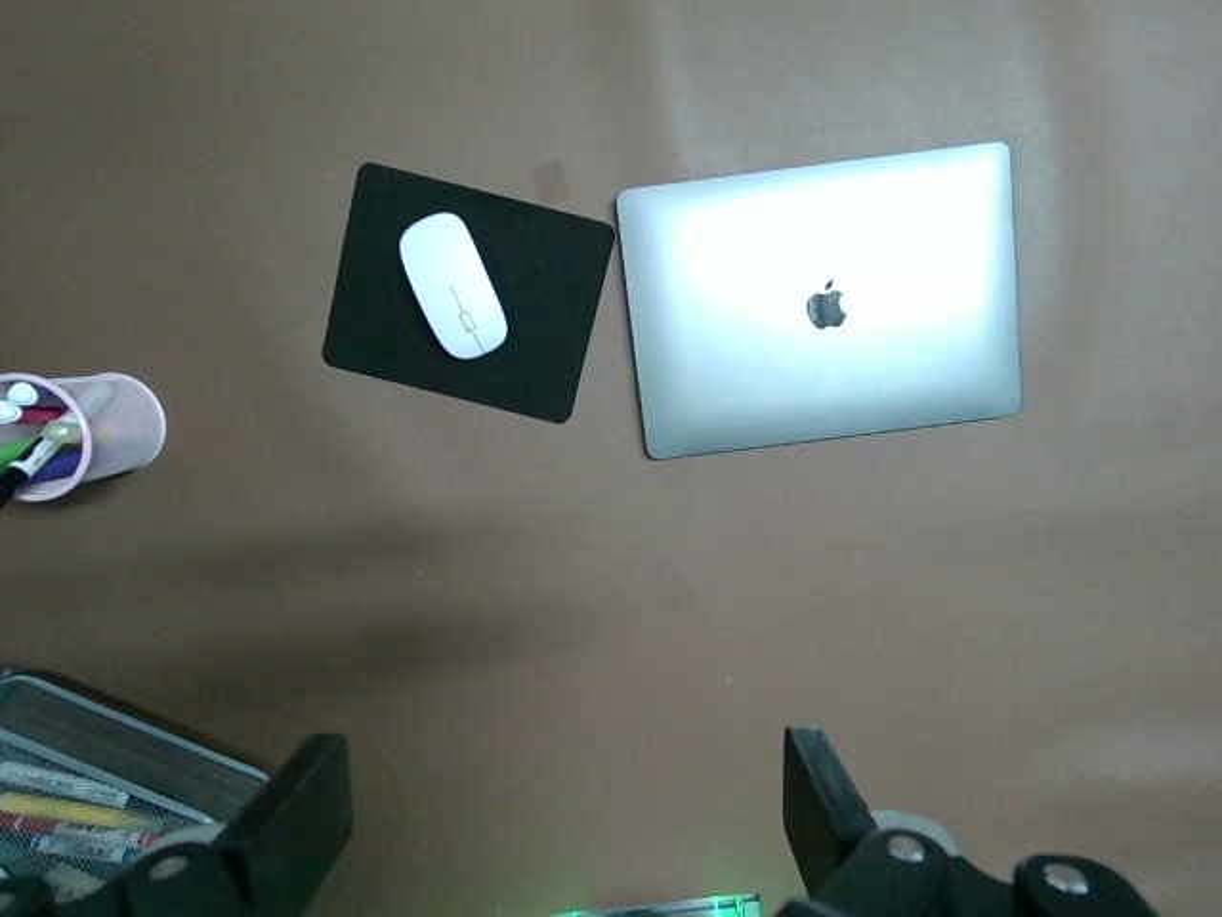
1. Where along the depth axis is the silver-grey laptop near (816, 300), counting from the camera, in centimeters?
57.9 cm
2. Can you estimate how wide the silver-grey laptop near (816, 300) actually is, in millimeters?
209 mm
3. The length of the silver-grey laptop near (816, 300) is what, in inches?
11.9 in
